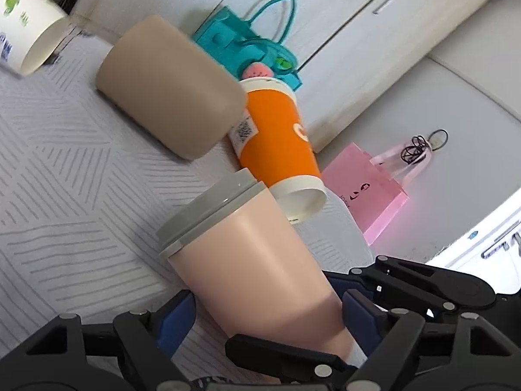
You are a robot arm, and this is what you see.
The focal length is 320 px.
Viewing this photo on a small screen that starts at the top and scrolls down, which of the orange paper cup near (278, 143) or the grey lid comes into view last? the grey lid
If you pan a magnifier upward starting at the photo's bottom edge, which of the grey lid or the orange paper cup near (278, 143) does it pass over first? the grey lid
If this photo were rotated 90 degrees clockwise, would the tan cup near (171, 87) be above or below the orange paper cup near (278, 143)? above
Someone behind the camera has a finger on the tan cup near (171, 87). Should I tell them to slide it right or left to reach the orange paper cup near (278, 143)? right
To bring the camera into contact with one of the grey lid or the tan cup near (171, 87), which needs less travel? the grey lid
